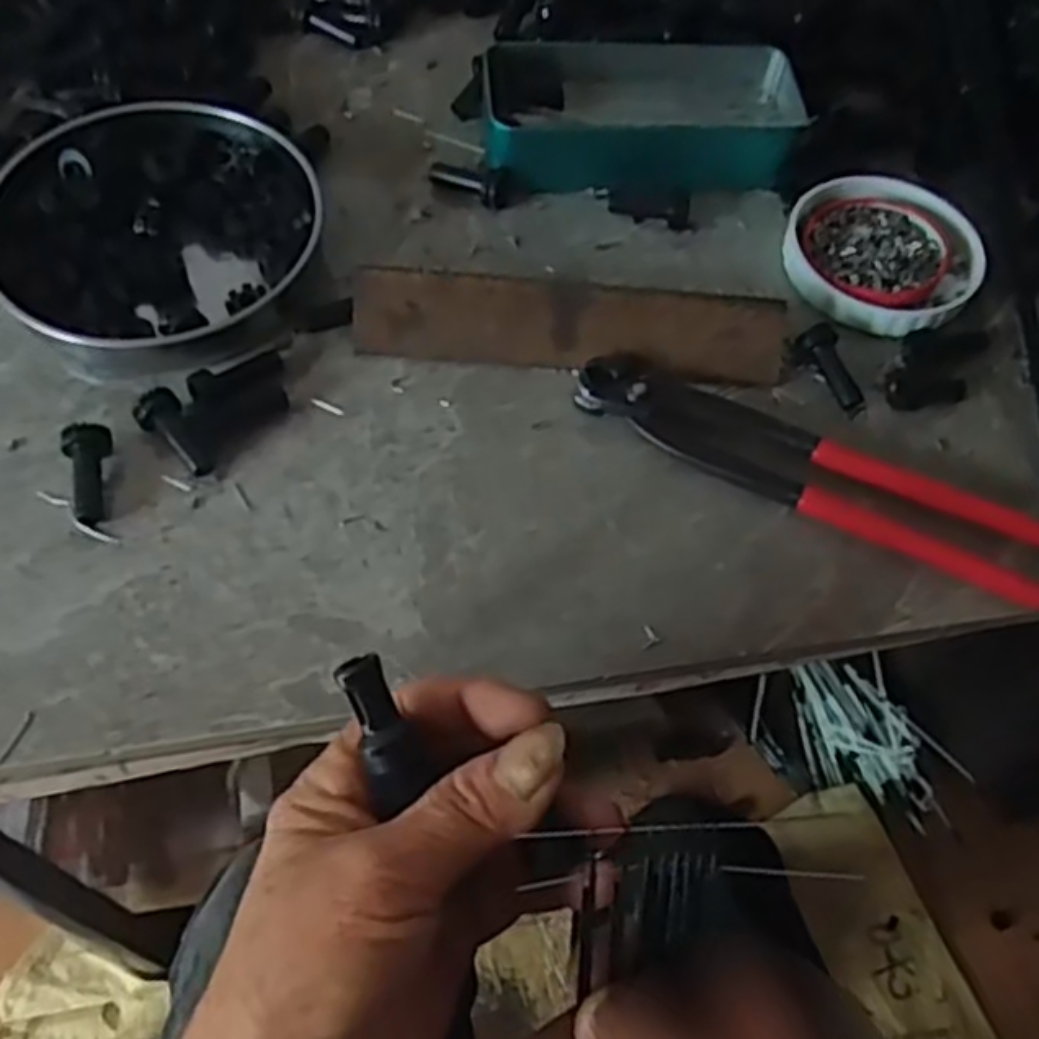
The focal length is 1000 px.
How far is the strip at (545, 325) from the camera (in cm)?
42.4
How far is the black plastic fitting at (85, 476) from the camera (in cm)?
37.9
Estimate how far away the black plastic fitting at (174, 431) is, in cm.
38.9
